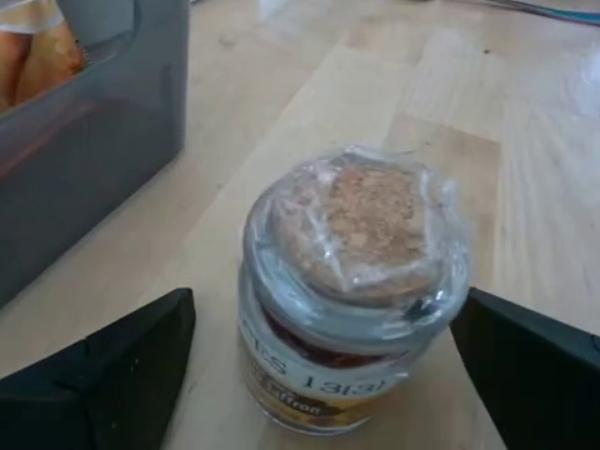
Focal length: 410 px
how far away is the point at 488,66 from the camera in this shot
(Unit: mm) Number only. 227
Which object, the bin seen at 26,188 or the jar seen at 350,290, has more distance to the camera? bin
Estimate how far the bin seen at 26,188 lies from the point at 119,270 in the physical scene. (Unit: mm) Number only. 32
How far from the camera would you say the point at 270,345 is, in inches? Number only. 2.6
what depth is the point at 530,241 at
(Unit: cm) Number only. 14.2
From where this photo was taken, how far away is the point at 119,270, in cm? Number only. 11.3
